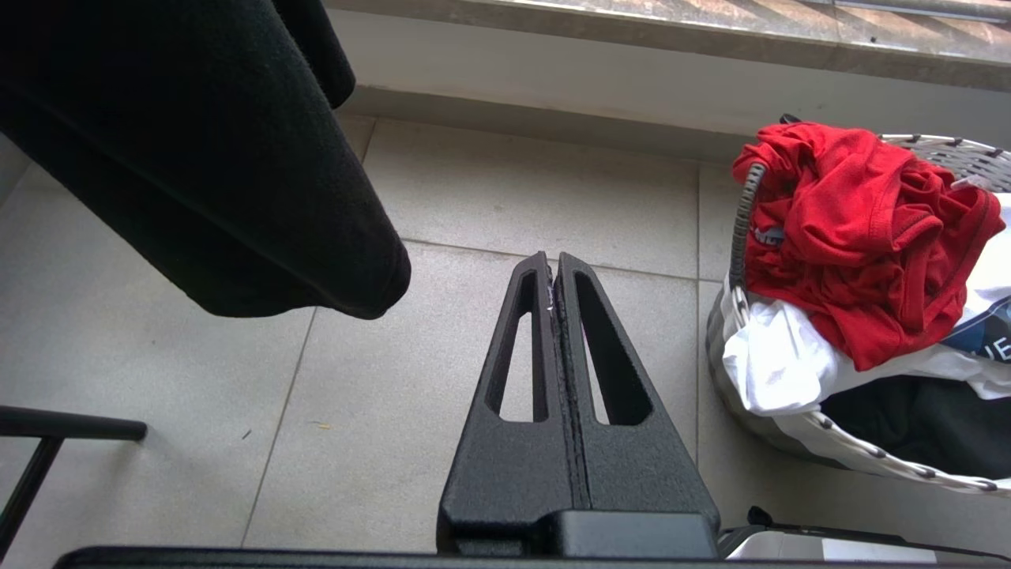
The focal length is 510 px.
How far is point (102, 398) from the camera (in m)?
0.748
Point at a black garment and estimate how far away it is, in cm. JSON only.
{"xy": [925, 417], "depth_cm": 45.8}
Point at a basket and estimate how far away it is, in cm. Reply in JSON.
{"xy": [806, 435], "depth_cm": 48.7}
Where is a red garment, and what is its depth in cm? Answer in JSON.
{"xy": [886, 231], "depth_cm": 38.9}
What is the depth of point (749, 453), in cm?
73.8
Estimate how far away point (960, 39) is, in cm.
66.8
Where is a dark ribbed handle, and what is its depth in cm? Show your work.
Pixel: (742, 222)
Edge pixels: (735, 285), (755, 163)
Size in the image = √((755 − 735)² + (285 − 163)²) = 124 px
Real size ≈ 11.3 cm
Distance from the camera = focal length × real size ÷ size in the image = 510 × 11.3 ÷ 124 = 46.5 cm
